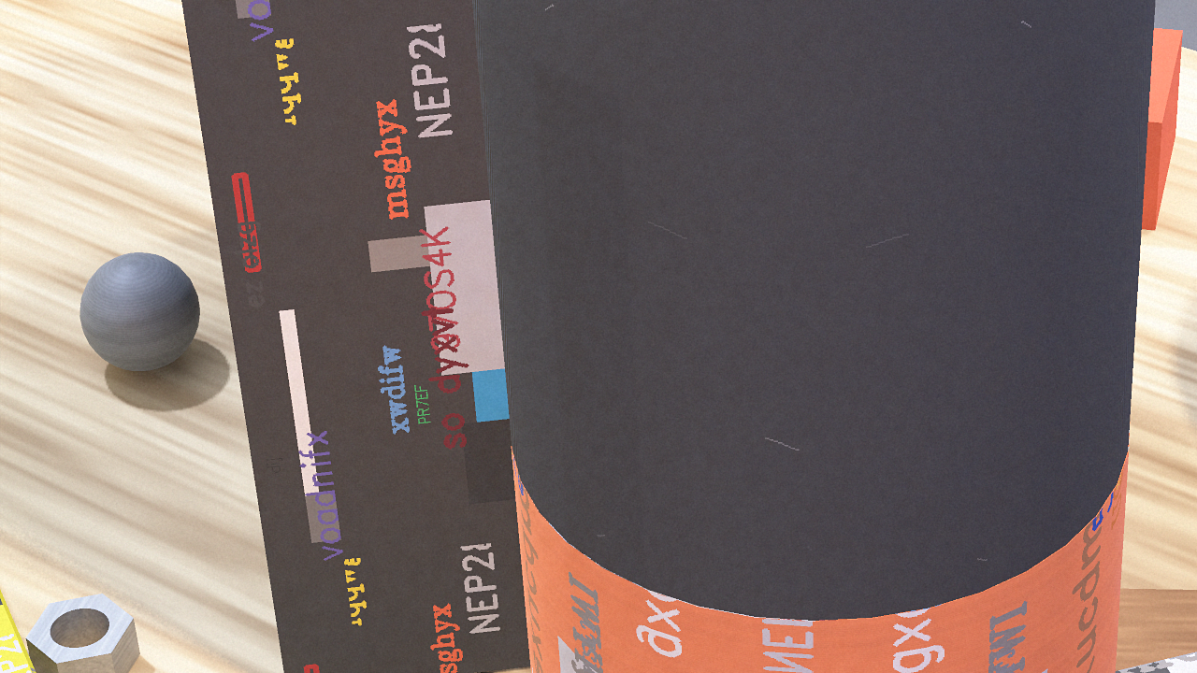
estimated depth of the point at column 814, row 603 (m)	0.40
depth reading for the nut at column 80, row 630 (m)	0.64
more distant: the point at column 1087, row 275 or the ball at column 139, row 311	ball at column 139, row 311
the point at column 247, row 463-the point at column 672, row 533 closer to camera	point at column 672, row 533
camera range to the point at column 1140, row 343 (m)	0.71
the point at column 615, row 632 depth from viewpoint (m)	0.42
